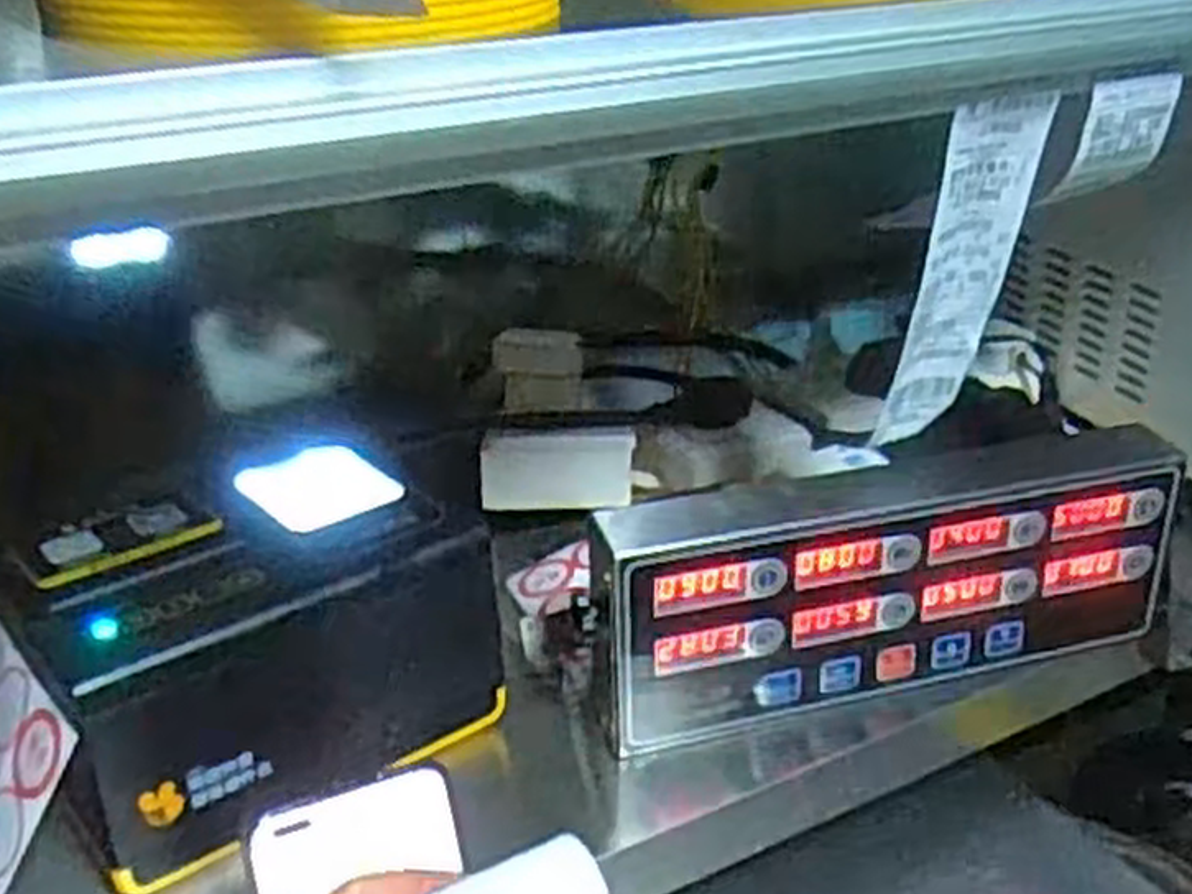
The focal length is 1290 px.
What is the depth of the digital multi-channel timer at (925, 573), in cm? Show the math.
Endpoints: (595, 634), (1178, 517)
Physical span: about 28.6 cm
Span in the image = sqrt((1178 - 595)^2 + (634 - 517)^2) = 595 px
Depth = focal length * physical span / span in the image = 1290 * 28.6 / 595 = 62.0 cm
